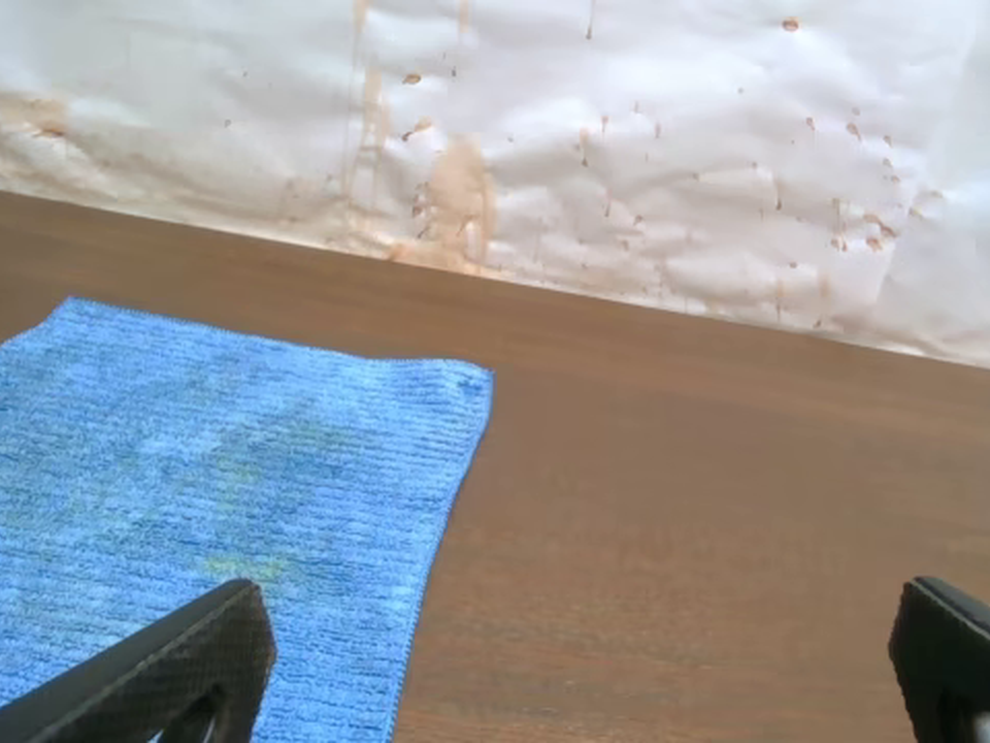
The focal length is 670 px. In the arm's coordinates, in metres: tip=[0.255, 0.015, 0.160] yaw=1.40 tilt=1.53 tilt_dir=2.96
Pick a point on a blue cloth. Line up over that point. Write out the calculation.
Blue cloth: pixel (163, 455)
Spot straight below the gripper: below the picture
Gap right in the picture ≈ -0.196 m
Gap up in the picture ≈ 0.204 m
Picture right, in the arm's axes = (cos(yaw), sin(yaw)) = (cos(1.40), sin(1.40)) = (0.170, 0.985)
Picture up, in the arm's axes = (-sin(yaw), cos(yaw)) = (-0.985, 0.170)
Move = gap right × picture right + gap up × picture up = -0.196 × (0.170, 0.985) + 0.204 × (-0.985, 0.170) = (-0.234, -0.158) m
Target = tip + move = (0.255, 0.015) + (-0.234, -0.158) = (0.021, -0.143) m
Distance to move = √((-0.234)² + (-0.158)²) = 0.282 m
Lined up already (within 0.02 m)? 0.282 ≥ 0.02, so no
